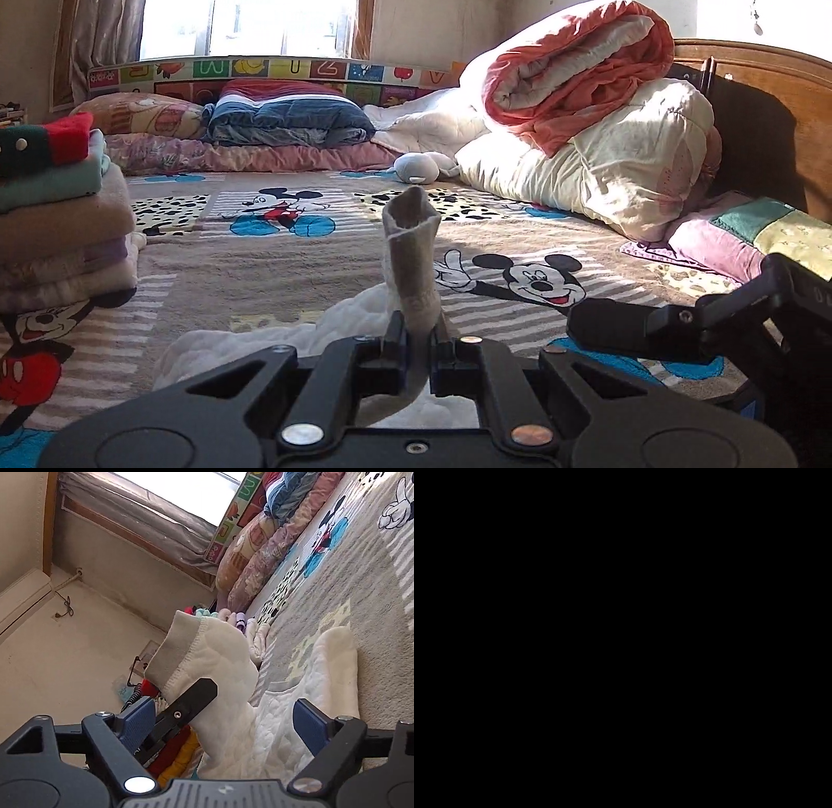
Operator: Length of the straight line joining the surface at (46, 530) and the lifted sleeve at (219, 668)?
Robot: 2.73 meters
Operator: i need the depth for the lifted sleeve at (219, 668)
Robot: 0.22 meters
Operator: Can you tell how far the surface at (25, 551) is from the camera?
Robot: 2.19 meters
Operator: Is the surface at (44, 474) nearer to the camera than the surface at (267, 761), or the other way round?
Robot: The surface at (267, 761)
Operator: So how far away from us is the surface at (191, 604) in this picture?
Robot: 2.37 meters
Operator: Which one is more in the foreground, the surface at (159, 564) or the surface at (342, 616)?
Robot: The surface at (342, 616)
Operator: Say how far the surface at (25, 551) is from the surface at (342, 616).
Robot: 2.77 meters
Operator: What's the depth of the surface at (46, 530) in this frame?
Robot: 2.24 meters
